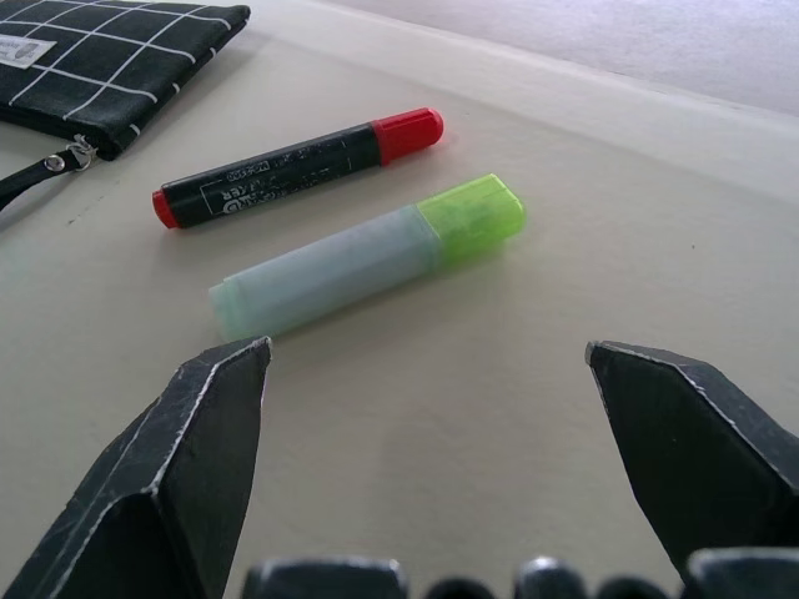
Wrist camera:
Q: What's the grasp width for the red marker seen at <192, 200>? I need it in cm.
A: 1.6 centimetres.
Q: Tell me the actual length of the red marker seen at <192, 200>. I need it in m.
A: 0.118 metres.
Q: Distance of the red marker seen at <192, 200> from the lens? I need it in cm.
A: 18.6 centimetres.
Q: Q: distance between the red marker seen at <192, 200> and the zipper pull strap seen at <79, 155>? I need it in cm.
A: 7.5 centimetres.
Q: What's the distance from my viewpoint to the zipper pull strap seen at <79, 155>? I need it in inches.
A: 8.5 inches.
